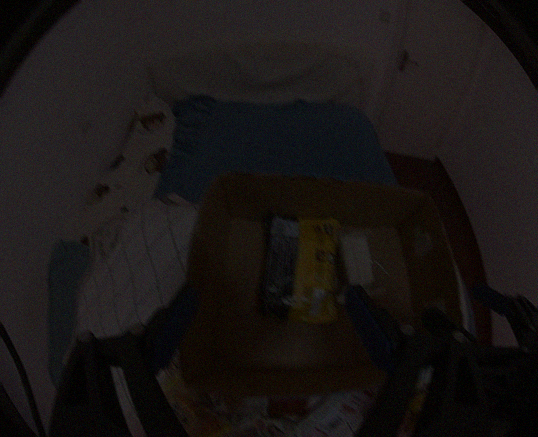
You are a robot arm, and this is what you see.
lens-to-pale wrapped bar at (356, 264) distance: 27.6 centimetres
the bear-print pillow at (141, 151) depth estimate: 87.6 centimetres
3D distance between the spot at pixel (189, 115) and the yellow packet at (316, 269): 125.9 centimetres
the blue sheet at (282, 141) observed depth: 96.2 centimetres
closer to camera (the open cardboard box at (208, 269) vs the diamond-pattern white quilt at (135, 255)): The open cardboard box
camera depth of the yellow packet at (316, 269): 26.2 centimetres
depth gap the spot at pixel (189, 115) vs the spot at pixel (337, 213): 78.1 centimetres
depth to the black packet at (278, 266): 26.5 centimetres
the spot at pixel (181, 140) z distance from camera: 100.6 centimetres
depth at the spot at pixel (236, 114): 109.5 centimetres
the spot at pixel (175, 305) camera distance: 8.3 centimetres
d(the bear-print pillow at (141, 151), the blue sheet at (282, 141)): 73.8 centimetres
